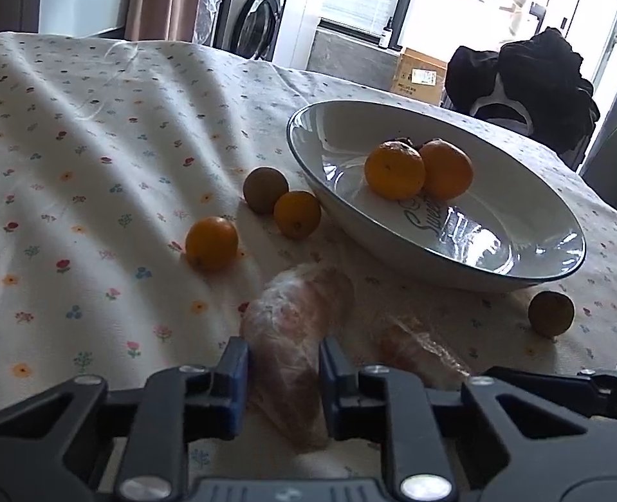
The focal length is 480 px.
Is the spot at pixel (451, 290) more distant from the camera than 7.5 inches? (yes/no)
Yes.
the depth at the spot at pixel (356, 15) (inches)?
103.6 inches from the camera.
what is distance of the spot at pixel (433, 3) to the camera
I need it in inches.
Its depth is about 96.5 inches.
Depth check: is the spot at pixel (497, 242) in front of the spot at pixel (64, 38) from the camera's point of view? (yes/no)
Yes.
